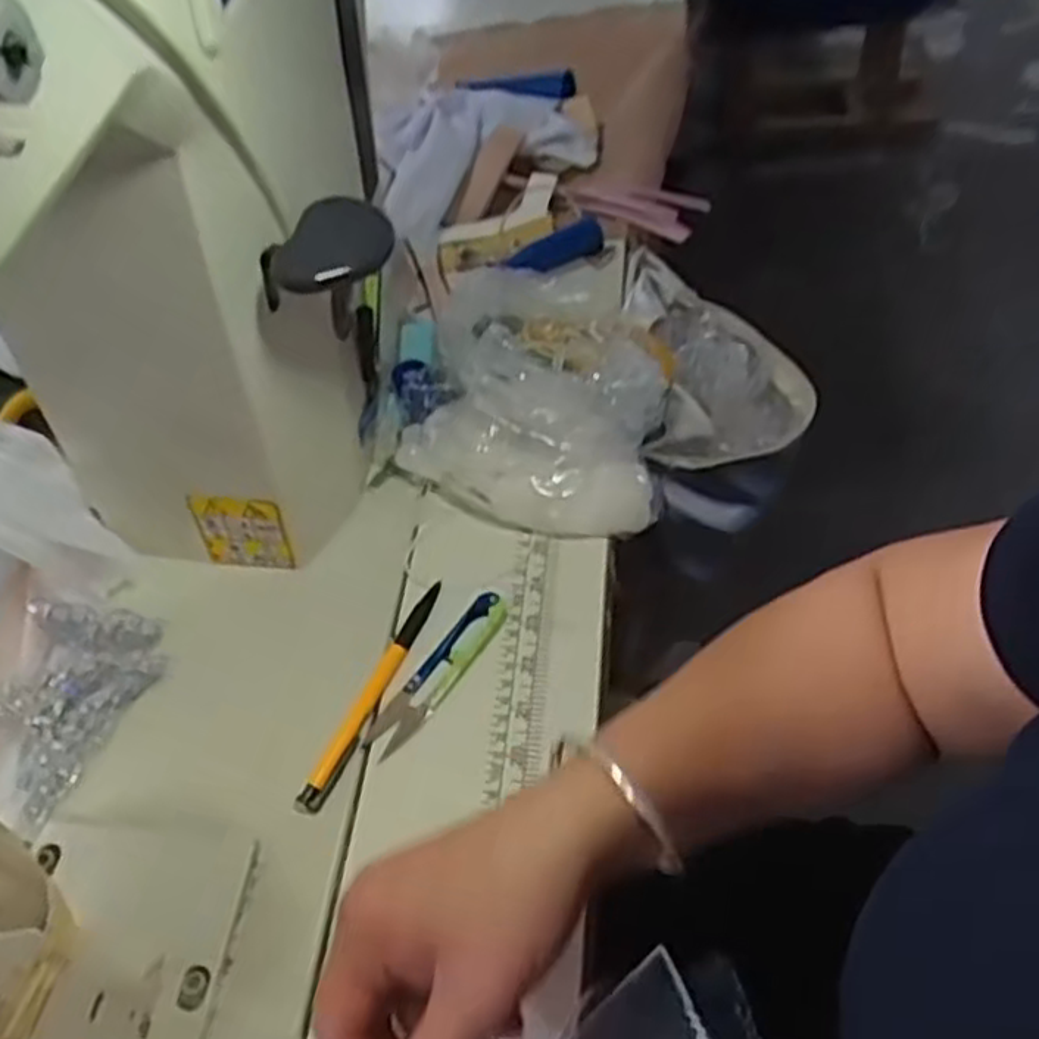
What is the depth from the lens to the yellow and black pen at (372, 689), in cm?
49.8
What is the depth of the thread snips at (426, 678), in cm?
50.3
